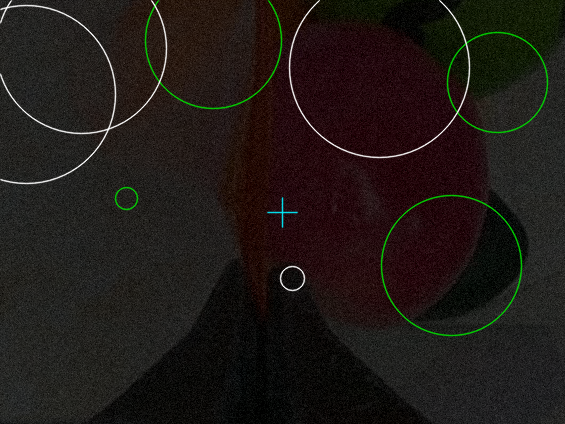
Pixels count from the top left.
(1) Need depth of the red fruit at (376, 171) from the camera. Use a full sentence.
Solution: The estimated depth of the red fruit at (376, 171) from the camera is 19.6 cm.
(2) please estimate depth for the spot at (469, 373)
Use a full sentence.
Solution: The distance between the lens and the spot at (469, 373) is 37.7 cm.
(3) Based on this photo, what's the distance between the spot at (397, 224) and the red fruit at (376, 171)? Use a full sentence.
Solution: Measured point to point, the spot at (397, 224) and the red fruit at (376, 171) are 1.4 cm apart.
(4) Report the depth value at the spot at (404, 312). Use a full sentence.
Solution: The spot at (404, 312) has a depth from the camera of 21.1 cm.
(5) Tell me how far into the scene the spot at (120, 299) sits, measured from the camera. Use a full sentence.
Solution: The camera is separated from the spot at (120, 299) by 35.4 cm.
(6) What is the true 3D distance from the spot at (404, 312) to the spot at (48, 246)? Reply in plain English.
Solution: Straight-line distance, the spot at (404, 312) to the spot at (48, 246): 19.2 cm.
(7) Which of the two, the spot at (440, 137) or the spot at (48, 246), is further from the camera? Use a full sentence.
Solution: Between the spot at (440, 137) and the spot at (48, 246), the one lying at greater depth is the spot at (48, 246).
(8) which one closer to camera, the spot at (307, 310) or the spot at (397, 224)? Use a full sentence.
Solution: From the camera's viewpoint, the closer of the spot at (307, 310) and the spot at (397, 224) is the spot at (307, 310).
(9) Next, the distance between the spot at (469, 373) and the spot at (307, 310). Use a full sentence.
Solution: The distance of the spot at (469, 373) from the spot at (307, 310) is about 27.4 cm.
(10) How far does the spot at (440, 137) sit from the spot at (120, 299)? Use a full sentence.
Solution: The distance of the spot at (120, 299) from the spot at (440, 137) is about 19.3 cm.
